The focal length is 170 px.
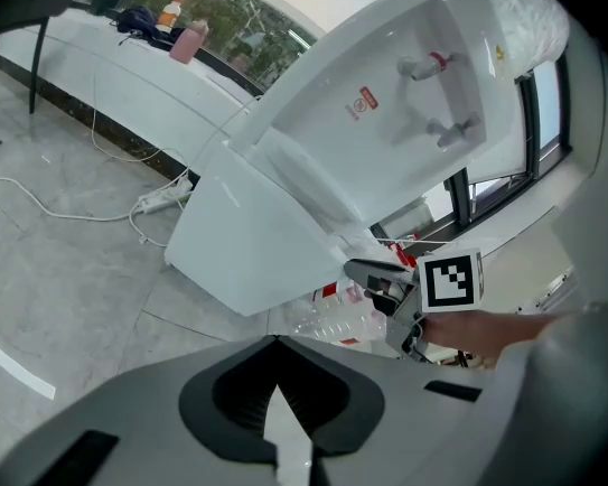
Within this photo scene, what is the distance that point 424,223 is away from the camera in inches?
50.94

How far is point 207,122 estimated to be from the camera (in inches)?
15.98

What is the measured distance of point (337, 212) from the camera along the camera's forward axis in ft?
0.934

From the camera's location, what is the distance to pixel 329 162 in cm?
26.5

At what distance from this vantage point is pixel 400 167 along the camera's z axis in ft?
0.905

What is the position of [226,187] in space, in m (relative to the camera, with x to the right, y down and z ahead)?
(-0.117, -0.087, 0.238)

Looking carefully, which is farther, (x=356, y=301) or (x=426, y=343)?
(x=356, y=301)

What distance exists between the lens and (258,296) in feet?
1.256

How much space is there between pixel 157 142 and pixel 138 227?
31.4 centimetres

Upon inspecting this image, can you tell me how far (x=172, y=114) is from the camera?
362 millimetres

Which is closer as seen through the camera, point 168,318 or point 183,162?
point 168,318

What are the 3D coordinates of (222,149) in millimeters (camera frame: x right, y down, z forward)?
(-108, -131, 200)

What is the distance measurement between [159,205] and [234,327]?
1.538 ft

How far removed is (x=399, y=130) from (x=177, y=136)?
24.11 inches

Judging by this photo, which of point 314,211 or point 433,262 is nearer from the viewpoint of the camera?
point 433,262

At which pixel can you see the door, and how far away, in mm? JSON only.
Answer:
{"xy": [250, 246], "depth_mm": 300}

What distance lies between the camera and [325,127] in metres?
0.221

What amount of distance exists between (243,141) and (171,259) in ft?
1.181
